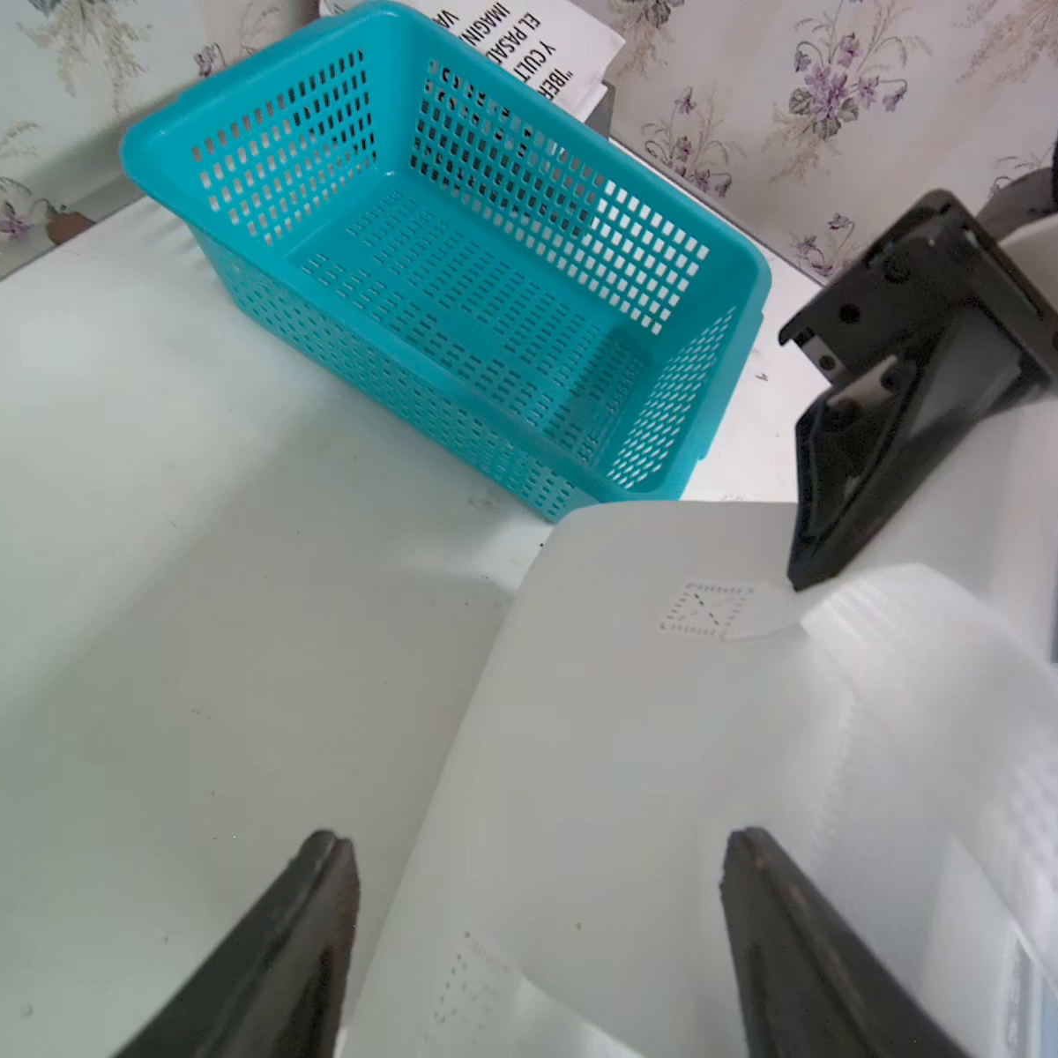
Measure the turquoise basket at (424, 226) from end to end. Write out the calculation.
Physical size: about 35.7 cm
Edges: (209, 79), (717, 423)
Size in the image = sqrt((717 - 209)^2 + (423 - 79)^2) = 614 px
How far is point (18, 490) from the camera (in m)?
0.33
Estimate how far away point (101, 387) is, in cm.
36.3
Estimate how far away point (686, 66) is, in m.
0.65
